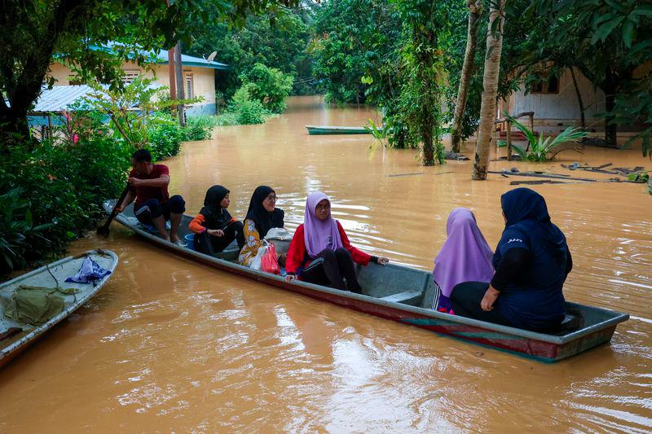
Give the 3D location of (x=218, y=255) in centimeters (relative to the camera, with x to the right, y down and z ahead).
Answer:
(-127, 45, 720)

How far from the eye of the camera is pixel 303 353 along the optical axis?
4930mm

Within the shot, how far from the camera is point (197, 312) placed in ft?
19.3

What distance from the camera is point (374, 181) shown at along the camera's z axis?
42.2 feet

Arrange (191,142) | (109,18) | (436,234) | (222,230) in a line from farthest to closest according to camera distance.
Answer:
(191,142) → (109,18) → (436,234) → (222,230)

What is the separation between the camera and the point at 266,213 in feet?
21.7

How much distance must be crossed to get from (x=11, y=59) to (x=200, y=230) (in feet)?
14.5

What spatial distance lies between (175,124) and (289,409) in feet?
53.5

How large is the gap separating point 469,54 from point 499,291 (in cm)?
987

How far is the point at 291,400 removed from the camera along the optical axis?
13.7 ft

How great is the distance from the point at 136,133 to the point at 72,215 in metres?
6.79

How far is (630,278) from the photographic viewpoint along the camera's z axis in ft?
20.6

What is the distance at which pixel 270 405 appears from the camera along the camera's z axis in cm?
412

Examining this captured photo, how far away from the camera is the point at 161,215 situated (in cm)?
792

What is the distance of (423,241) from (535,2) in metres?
4.42

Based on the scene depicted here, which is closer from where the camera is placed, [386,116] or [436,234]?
[436,234]

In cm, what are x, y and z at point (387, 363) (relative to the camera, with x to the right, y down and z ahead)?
(47, 112, 465)

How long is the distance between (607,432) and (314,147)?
16470 millimetres

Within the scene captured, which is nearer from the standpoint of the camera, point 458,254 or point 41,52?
point 458,254

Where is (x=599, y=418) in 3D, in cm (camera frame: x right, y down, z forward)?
(171, 126, 380)

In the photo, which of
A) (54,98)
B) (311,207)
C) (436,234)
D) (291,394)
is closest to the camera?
(291,394)

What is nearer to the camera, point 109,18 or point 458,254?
point 458,254

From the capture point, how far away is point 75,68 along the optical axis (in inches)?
450
